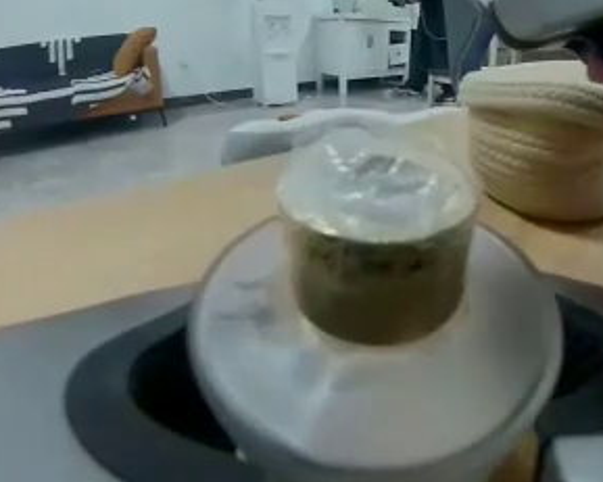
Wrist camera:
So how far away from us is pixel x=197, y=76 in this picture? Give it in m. 2.58 metres
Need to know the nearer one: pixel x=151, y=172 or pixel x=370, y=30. Pixel x=151, y=172
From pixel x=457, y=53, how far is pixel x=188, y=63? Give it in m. 2.56 metres
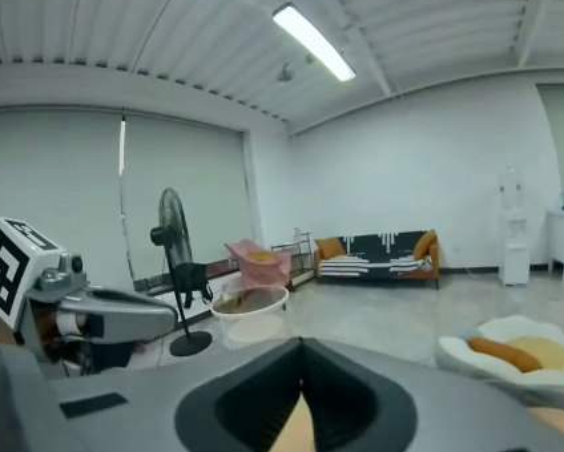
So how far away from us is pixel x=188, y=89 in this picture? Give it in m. 2.28 metres
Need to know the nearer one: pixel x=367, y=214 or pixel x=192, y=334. Pixel x=192, y=334
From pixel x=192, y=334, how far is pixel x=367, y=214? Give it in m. 2.89 metres
